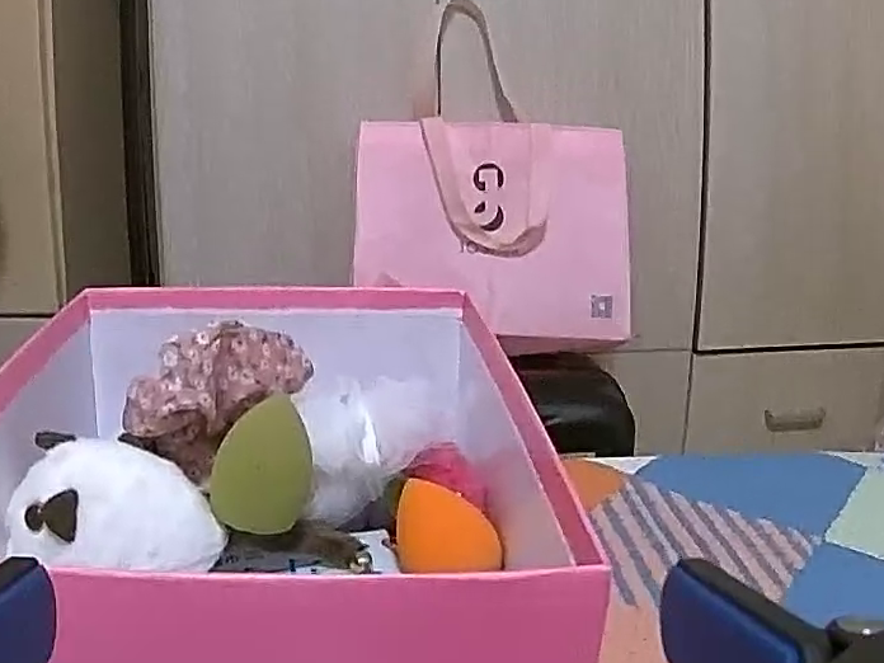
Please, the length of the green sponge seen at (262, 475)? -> Best guess, 57 millimetres.
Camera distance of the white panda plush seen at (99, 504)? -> Its depth is about 347 millimetres.
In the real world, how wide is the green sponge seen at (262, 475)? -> I'd put it at 39 millimetres.
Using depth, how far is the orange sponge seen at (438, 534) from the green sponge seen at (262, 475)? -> About 74 millimetres apart.
